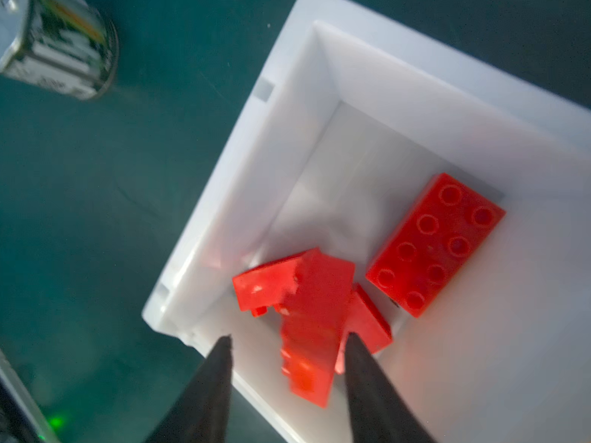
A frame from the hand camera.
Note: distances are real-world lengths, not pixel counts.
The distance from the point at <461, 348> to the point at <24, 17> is 29.6 cm.
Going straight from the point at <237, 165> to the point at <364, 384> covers 7.9 cm.
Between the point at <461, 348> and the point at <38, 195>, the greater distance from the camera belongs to the point at <38, 195>.
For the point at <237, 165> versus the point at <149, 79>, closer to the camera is the point at <237, 165>.
